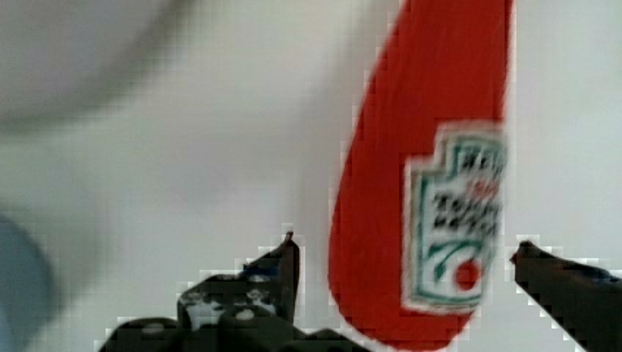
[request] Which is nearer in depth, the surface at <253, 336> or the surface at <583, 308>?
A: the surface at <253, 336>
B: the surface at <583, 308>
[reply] A: the surface at <253, 336>
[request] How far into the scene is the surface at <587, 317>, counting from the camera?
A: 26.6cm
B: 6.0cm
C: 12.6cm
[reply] C: 12.6cm
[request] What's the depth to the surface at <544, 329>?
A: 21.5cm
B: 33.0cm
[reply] A: 21.5cm
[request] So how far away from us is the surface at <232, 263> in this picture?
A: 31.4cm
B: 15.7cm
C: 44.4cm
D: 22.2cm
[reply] D: 22.2cm
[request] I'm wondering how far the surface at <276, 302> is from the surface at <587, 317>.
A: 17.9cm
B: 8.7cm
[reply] B: 8.7cm
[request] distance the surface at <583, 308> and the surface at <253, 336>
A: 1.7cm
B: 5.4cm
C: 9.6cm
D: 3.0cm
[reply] C: 9.6cm
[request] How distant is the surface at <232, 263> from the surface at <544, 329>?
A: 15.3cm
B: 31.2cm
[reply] A: 15.3cm
